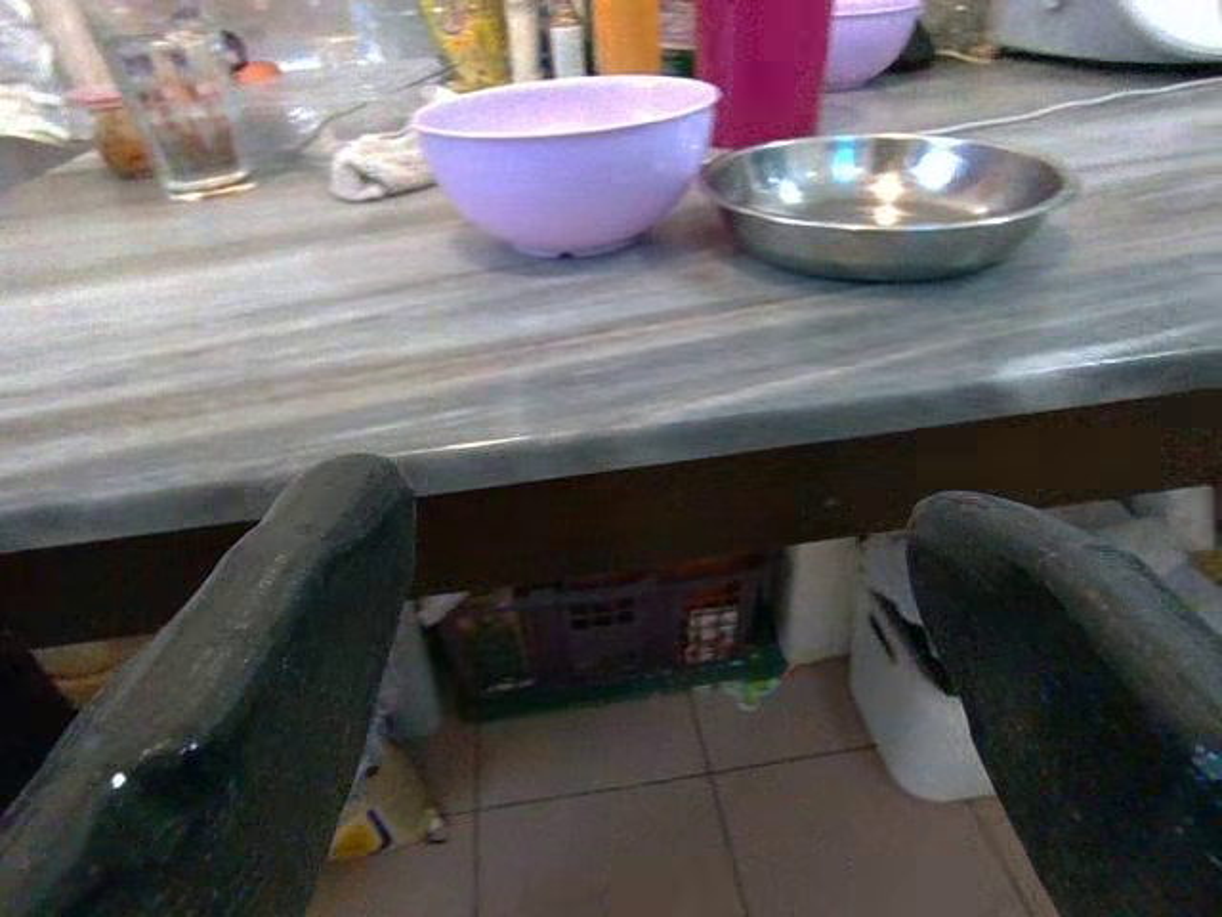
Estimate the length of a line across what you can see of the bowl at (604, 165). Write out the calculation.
Real size: about 11.9 cm
Endpoints: (432, 173), (703, 161)
Size in the image = sqrt((703 - 432)^2 + (173 - 161)^2) = 271 px
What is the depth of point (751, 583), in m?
0.957
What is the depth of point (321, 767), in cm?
7.2
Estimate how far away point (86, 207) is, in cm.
51.3
